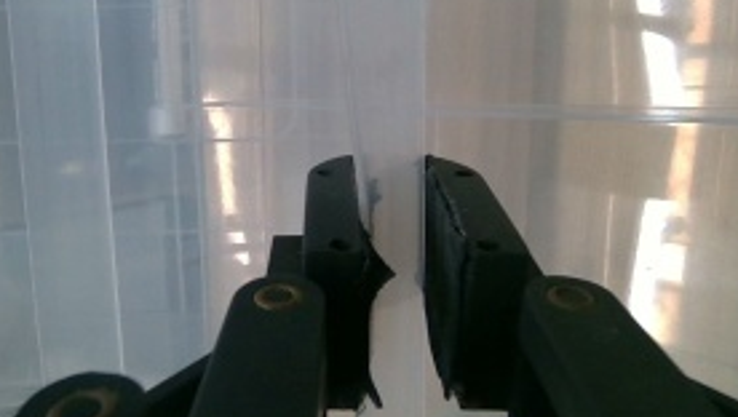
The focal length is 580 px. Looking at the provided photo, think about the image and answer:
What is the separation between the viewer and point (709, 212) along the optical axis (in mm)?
247

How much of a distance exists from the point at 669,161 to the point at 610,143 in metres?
0.03

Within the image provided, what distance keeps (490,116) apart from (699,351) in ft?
0.46

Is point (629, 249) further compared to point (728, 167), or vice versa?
point (629, 249)

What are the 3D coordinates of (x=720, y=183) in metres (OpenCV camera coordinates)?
(0.141, -0.011, 0.243)

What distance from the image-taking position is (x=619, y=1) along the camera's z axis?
0.823 ft

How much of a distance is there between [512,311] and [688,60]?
207 mm

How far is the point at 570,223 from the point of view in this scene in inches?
11.18

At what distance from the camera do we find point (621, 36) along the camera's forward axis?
0.25 m

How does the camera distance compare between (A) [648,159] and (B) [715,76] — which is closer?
(B) [715,76]

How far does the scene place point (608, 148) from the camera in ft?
0.87

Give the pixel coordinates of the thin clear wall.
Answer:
(423, 54)

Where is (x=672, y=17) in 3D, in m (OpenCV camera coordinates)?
(0.123, -0.078, 0.240)

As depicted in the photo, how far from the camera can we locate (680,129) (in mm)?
247

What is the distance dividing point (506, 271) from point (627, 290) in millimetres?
219

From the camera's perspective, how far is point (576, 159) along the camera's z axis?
0.28 m

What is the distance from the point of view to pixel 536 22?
0.899ft
